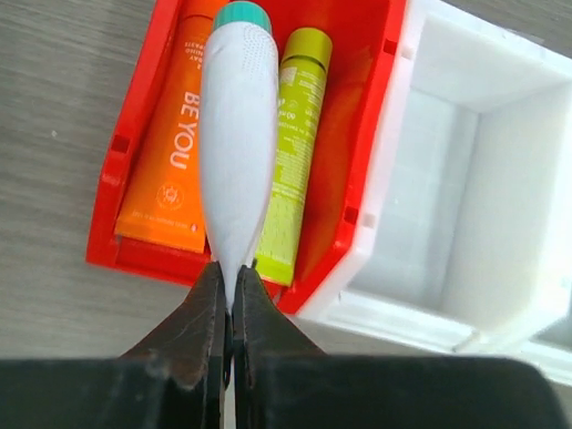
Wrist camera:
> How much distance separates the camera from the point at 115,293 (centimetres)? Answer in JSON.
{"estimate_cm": 27.0}
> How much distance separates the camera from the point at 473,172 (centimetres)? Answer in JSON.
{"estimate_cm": 34.5}
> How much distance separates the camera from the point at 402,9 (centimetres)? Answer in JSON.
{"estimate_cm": 25.3}
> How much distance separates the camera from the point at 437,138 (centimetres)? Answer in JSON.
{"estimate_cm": 34.6}
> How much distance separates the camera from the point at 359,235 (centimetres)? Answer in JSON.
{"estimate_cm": 23.7}
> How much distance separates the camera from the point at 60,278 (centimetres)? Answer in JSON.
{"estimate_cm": 26.0}
